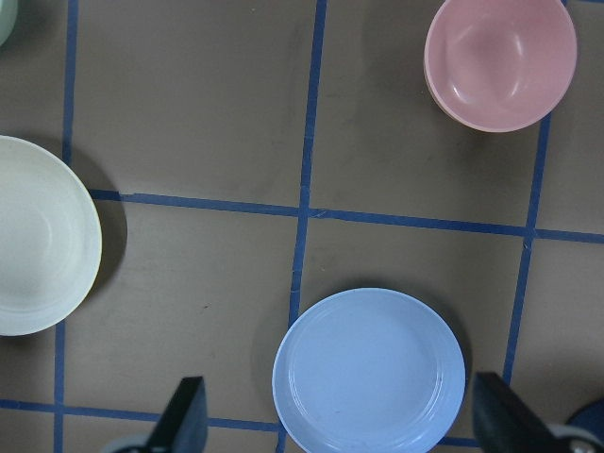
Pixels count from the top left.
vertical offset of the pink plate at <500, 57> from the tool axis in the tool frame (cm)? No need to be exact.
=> up by 19 centimeters
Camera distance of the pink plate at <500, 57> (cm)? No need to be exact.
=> 43 centimeters
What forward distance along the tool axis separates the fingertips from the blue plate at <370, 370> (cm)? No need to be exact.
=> 30 centimeters
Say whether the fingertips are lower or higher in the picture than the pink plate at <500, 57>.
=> lower
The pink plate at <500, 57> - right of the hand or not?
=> yes
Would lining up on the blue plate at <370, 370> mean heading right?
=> yes
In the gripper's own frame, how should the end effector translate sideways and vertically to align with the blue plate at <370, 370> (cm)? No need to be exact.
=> right by 6 centimeters, down by 13 centimeters
